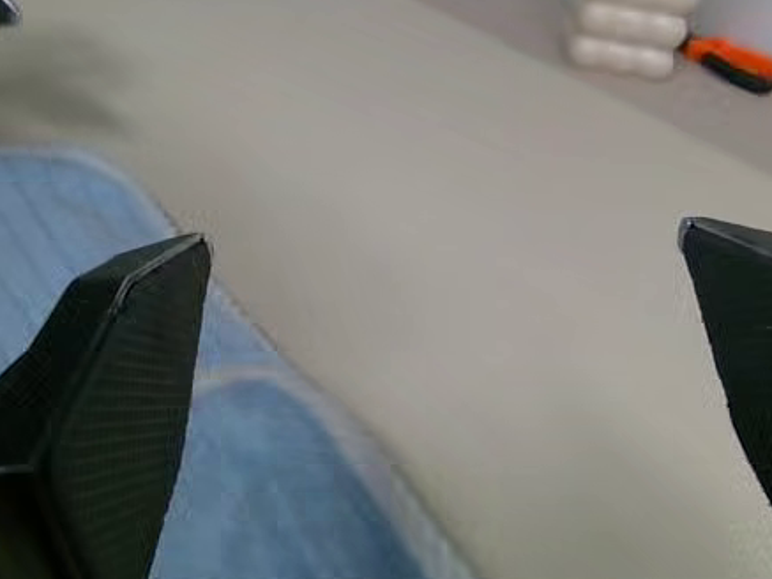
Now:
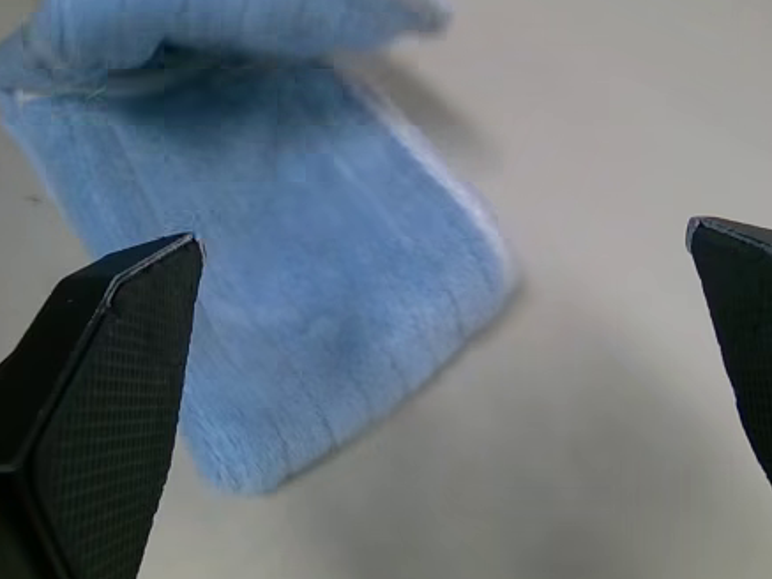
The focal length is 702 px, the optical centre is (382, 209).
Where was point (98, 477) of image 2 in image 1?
on the gripper
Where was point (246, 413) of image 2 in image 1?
out of view
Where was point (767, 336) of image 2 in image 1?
on the gripper
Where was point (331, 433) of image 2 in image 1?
out of view
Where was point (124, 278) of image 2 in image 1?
on the gripper
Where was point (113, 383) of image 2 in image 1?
on the gripper
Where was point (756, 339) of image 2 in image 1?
on the gripper
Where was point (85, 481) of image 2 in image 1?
on the gripper
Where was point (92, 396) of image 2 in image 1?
on the gripper
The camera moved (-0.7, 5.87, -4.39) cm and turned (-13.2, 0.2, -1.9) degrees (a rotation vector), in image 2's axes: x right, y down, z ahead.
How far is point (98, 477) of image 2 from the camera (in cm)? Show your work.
In image 1: it moves with the camera, so can't triangulate
Depth by eye ≈ 6.6 cm
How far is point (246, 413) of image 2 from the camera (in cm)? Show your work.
In image 1: out of view, so can't triangulate
Depth by eye ≈ 18.4 cm
